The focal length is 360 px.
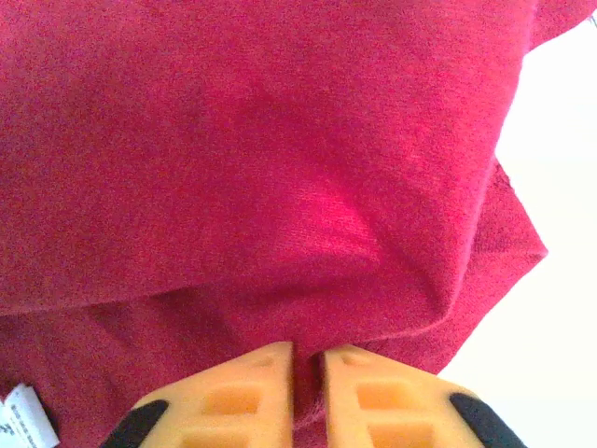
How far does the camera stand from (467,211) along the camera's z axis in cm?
7.8

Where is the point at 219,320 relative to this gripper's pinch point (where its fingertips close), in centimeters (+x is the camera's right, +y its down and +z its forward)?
(-2.6, -0.6, 1.2)

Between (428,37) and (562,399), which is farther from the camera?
(562,399)

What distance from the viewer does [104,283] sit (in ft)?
0.35

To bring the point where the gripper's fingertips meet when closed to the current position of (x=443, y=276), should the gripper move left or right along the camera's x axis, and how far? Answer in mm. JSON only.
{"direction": "right", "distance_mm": 30}

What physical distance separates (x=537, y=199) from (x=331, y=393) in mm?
78

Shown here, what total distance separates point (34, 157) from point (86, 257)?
0.04 meters

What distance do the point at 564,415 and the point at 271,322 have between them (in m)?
0.09

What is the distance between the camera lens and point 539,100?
0.10 meters

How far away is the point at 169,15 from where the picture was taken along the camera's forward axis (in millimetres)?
104

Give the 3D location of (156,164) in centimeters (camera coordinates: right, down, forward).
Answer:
(-4.3, -1.8, 10.7)

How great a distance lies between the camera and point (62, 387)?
133 mm

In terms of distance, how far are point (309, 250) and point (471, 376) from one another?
64 mm

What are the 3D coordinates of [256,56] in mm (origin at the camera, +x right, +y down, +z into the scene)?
(-12, -45, 98)

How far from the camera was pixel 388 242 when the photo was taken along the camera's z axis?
0.09 meters

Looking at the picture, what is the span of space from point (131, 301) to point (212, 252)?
3.9 cm

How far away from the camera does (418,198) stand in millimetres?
81

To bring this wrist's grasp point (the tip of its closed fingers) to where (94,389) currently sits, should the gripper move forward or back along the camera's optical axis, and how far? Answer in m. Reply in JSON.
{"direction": "forward", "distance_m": 0.035}

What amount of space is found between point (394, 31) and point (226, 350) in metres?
0.10

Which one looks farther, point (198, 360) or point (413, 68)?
point (198, 360)

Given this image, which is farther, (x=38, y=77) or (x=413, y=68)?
(x=38, y=77)

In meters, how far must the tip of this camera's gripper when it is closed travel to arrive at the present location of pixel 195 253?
0.04

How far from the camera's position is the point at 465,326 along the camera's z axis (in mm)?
104

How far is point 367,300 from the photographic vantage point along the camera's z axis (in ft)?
0.28

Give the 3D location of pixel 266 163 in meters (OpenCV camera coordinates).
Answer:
(-0.010, -0.016, 0.098)
